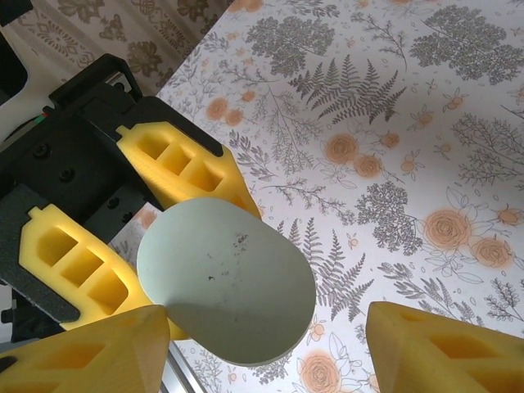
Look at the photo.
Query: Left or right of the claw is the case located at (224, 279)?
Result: left
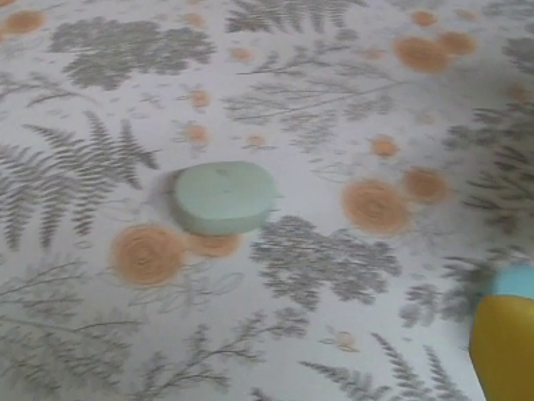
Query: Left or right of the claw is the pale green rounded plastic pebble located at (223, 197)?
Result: right
